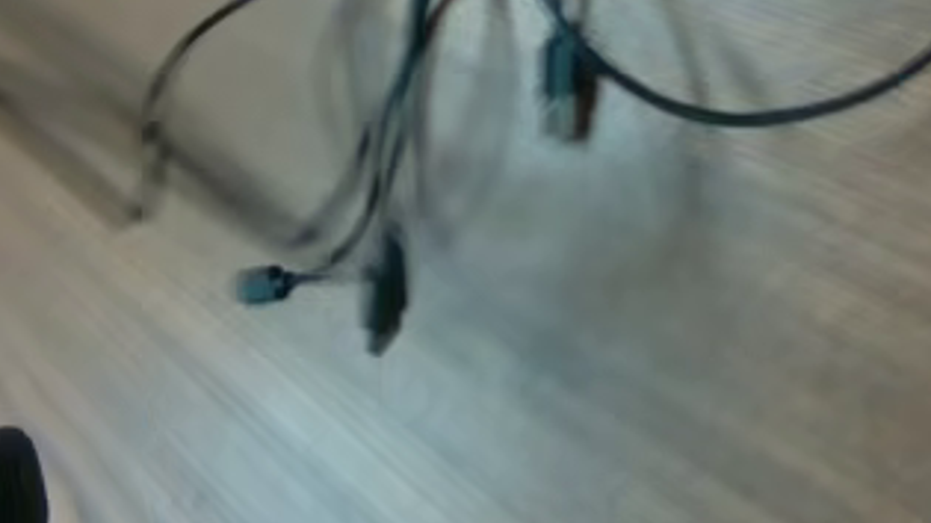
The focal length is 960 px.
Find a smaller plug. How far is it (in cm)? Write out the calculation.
Pixel: (568, 78)
Endpoints: (568, 31), (568, 140)
Size in pixels = 140 - 31 = 109 px
True size ≈ 3.3 cm
Depth = focal length * true size / size in pixels = 960 * 3.3 / 109 = 29.1 cm
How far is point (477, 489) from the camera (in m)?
0.298
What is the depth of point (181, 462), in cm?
37.4
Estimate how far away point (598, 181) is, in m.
0.284
